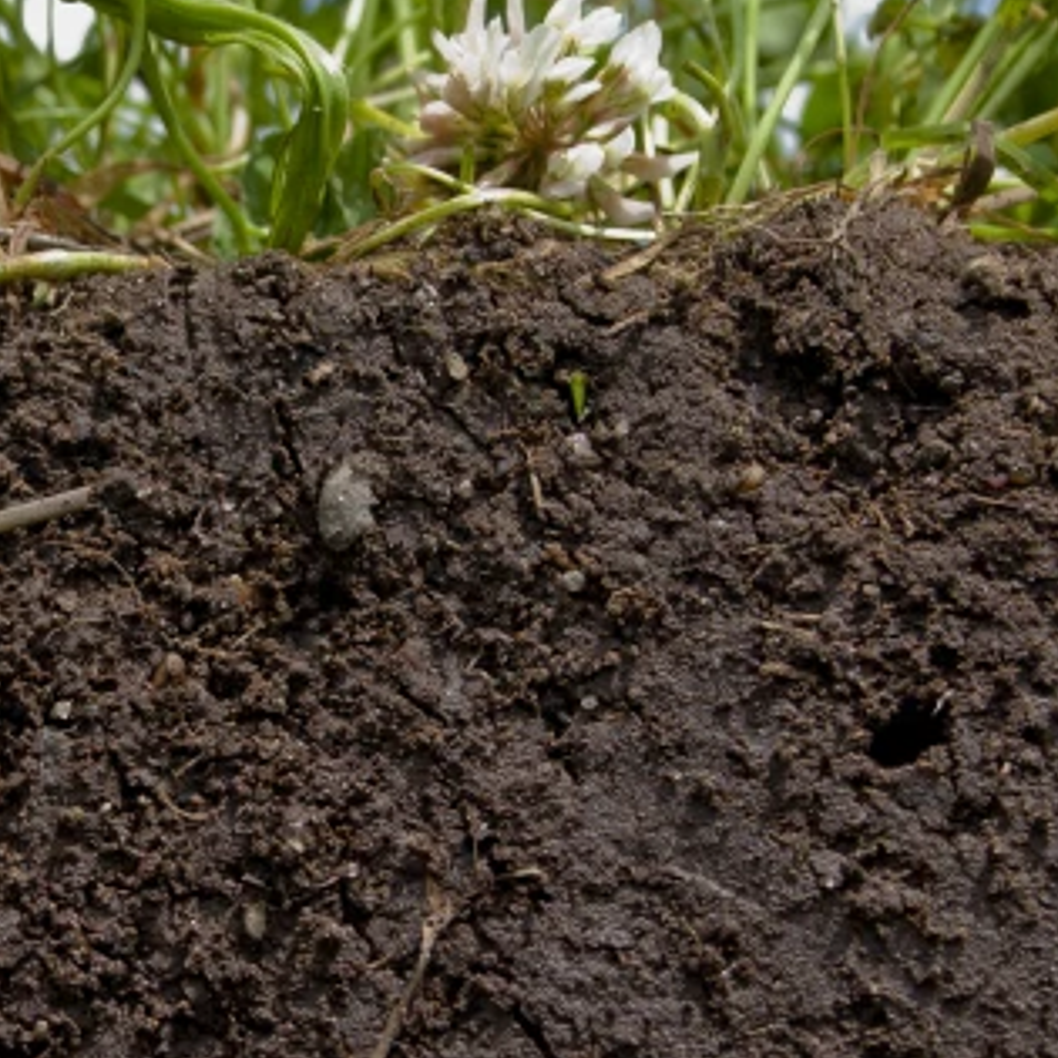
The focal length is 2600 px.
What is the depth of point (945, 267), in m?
0.199
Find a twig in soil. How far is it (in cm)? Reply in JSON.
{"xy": [394, 1019], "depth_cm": 18.3}
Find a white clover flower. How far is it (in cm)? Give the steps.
Location: (545, 102)
Edges: (421, 95), (670, 95)
Apparent span = 670 - 421 = 249 px
Real span ≈ 2.0 cm
Distance from the camera = focal length × real span / apparent span = 2600 × 2.0 / 249 = 20.9 cm
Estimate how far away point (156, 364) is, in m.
0.196
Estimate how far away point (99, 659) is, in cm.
19.0
